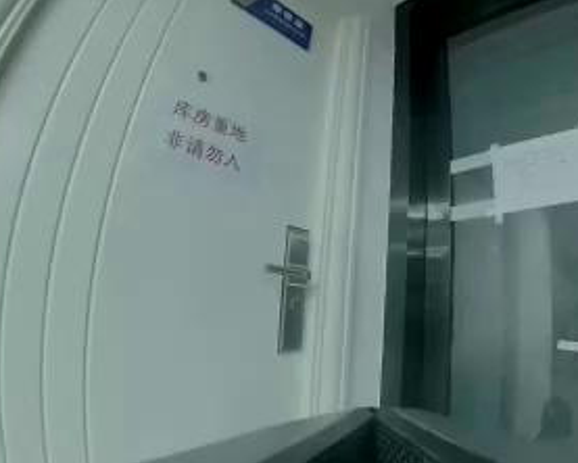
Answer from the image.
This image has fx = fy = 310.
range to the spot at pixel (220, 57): 78.1 cm.
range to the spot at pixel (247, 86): 81.9 cm.
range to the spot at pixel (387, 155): 107.9 cm.
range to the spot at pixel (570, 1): 73.7 cm.
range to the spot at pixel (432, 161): 105.5 cm.
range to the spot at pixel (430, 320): 91.9 cm.
